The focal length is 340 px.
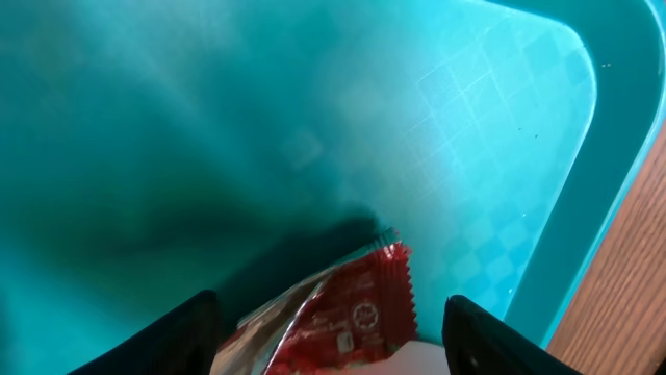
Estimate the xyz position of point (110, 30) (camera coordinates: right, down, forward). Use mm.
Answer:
(-60, -43, 90)

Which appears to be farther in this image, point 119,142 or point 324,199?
point 324,199

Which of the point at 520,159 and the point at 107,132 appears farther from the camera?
the point at 520,159

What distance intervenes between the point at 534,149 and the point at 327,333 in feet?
0.343

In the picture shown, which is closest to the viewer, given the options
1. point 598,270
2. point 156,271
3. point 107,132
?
point 107,132

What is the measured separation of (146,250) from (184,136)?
4.4cm

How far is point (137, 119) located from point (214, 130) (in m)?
0.022

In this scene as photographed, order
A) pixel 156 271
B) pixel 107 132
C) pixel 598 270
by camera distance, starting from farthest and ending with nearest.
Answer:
pixel 598 270 > pixel 156 271 > pixel 107 132

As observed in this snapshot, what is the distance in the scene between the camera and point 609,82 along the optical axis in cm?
12.4

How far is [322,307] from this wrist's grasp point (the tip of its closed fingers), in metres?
0.016

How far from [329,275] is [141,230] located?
65mm

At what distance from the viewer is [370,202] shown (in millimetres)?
127

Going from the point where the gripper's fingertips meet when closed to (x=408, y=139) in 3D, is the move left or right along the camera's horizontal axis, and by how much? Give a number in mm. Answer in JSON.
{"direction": "right", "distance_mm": 27}

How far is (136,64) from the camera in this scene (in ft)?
0.311

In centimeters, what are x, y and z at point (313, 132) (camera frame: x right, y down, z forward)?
(-0.7, -1.8, 11.2)

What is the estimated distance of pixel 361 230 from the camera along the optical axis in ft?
0.428

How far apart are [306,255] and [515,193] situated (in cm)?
8.9

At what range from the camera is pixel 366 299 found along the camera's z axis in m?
0.107

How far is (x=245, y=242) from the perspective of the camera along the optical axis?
0.403 feet

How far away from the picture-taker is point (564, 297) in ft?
0.479

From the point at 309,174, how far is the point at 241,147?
0.080 feet

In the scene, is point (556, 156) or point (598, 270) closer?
point (556, 156)

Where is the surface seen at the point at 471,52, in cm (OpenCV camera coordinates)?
(4.6, -4.5, 11.2)

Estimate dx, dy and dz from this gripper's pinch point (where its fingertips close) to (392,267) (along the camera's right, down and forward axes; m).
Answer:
(0.020, -0.009, 0.013)

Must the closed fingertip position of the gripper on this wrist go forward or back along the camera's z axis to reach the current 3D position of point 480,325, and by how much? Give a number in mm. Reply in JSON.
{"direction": "back", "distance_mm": 22}

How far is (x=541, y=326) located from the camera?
0.154m

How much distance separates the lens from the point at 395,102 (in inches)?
4.48
